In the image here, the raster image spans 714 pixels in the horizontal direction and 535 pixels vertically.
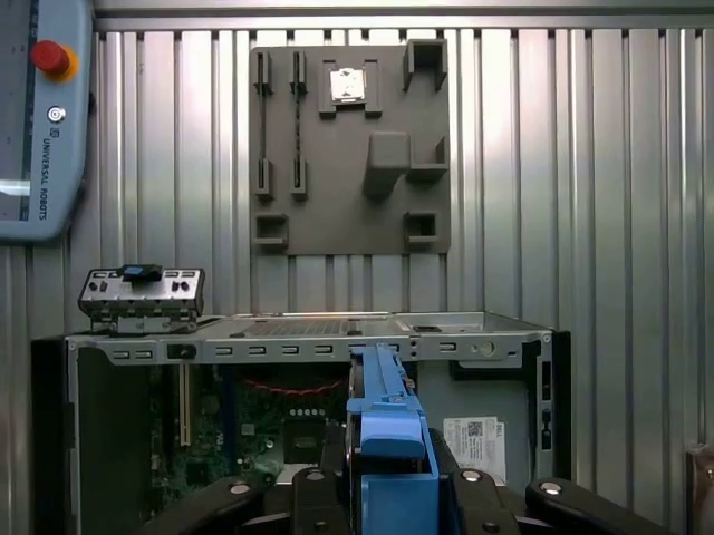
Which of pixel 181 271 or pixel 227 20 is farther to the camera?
pixel 227 20

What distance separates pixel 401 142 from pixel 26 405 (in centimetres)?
46.8

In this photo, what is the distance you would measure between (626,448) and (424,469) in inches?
17.65

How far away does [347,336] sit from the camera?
0.298 m

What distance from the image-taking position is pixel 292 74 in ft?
1.420

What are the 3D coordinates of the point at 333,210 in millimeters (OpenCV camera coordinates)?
(-25, -65, 454)

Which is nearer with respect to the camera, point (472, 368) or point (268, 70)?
point (472, 368)

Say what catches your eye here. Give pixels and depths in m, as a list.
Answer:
- grey fixture plate (351,144): 0.453 m

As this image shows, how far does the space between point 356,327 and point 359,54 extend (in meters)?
0.288

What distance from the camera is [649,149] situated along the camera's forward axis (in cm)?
46.3

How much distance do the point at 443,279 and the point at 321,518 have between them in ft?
1.277

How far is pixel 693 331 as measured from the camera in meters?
0.461

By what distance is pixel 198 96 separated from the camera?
459 mm

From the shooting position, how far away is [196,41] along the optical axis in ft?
1.507

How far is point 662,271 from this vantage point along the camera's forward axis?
1.514 ft

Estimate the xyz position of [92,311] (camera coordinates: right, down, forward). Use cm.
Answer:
(-20.1, 2.9, 33.2)

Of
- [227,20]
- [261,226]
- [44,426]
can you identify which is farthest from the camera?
[227,20]

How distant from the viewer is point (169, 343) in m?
0.289
